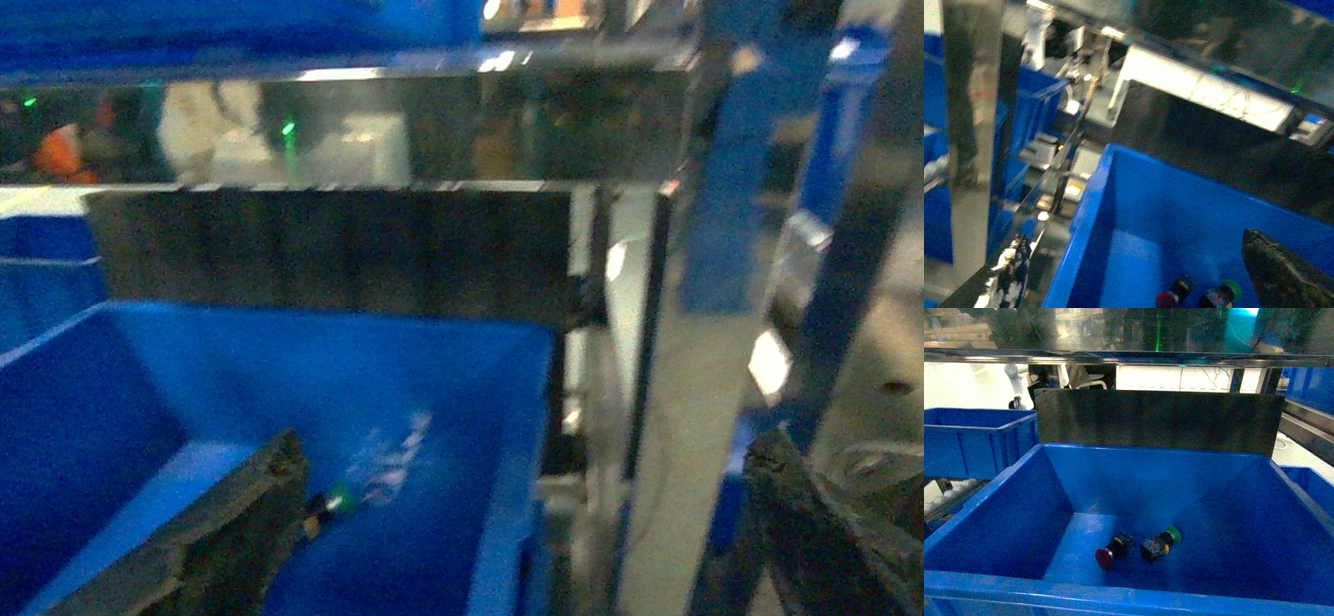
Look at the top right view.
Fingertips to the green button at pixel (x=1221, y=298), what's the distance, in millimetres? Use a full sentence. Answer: The green button at pixel (x=1221, y=298) lies roughly 445 mm from the fingertips.
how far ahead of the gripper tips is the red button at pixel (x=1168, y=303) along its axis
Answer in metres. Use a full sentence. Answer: Measured along the approach axis, the fingertips are short of the red button at pixel (x=1168, y=303) by 0.205 m.
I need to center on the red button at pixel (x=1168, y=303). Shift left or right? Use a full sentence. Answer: To line up with the red button at pixel (x=1168, y=303), the gripper must shift right.
